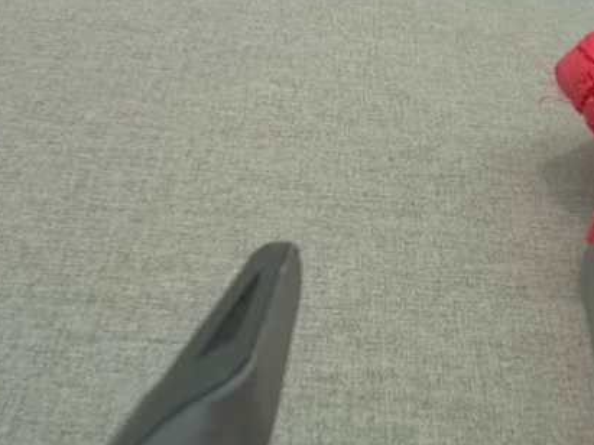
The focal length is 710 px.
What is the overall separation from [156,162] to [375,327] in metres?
0.089

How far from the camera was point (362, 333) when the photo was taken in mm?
181

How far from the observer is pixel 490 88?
263 millimetres

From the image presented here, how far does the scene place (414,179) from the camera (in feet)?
0.733

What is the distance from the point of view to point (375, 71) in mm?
270

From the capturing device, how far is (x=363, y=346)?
7.02 inches

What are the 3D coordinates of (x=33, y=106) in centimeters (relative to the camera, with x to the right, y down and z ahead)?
(-8.4, -3.8, 24.9)

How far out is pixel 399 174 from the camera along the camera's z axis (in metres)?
0.225

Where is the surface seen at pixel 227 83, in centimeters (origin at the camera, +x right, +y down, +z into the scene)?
(-2.3, -4.9, 26.0)

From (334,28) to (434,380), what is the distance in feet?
0.566

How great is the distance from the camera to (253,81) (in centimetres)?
26.2

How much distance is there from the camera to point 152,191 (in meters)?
0.218

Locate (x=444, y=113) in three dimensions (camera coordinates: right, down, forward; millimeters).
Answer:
(53, -39, 250)

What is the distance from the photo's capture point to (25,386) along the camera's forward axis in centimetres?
17.2

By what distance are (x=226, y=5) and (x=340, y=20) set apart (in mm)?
48

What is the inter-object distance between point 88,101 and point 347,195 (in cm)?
9.5

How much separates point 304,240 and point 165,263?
38 millimetres
